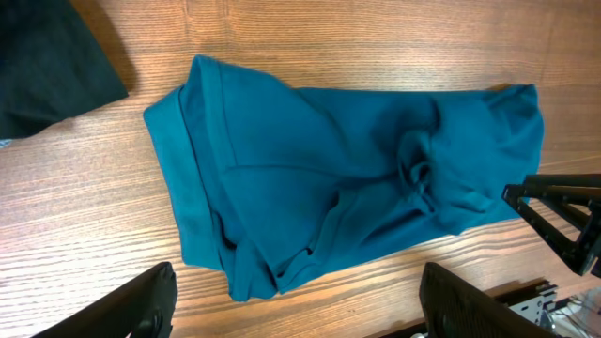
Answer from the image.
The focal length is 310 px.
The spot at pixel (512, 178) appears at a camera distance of 38.9 cm.
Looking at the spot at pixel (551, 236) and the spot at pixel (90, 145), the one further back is the spot at pixel (90, 145).
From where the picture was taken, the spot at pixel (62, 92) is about 22.7 cm away.
